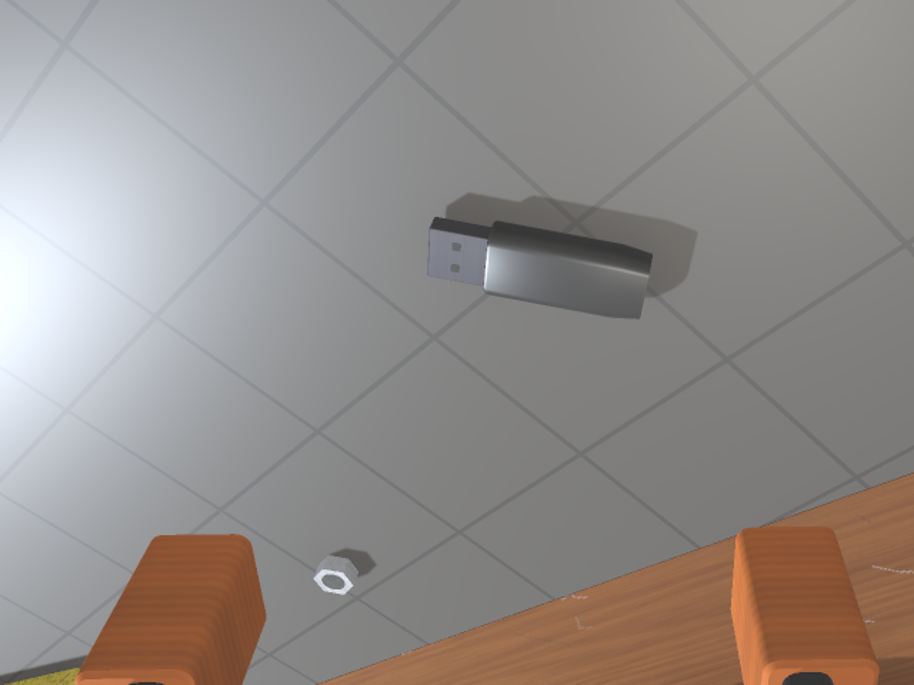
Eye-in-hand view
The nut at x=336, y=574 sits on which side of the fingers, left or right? Easy: left.
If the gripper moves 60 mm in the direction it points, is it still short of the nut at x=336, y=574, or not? Yes.
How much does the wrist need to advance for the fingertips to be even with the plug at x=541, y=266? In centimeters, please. 10.4 cm in the pointing direction.
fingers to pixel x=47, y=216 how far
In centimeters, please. 16.5 cm.
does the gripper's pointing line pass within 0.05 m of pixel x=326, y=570 No.
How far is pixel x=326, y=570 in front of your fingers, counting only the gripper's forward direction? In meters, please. About 0.133 m along the axis.
